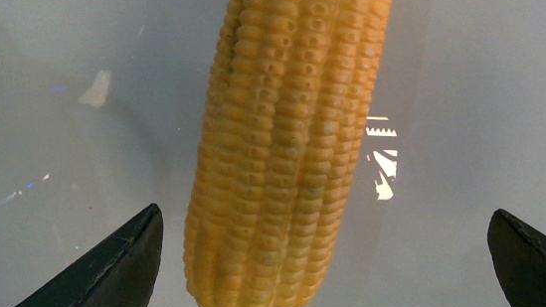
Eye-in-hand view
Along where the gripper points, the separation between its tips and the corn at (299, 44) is 2.0 cm.
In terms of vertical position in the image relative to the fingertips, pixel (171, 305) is further down.
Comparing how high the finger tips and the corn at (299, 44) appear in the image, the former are lower.
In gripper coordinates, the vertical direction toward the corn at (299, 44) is up.
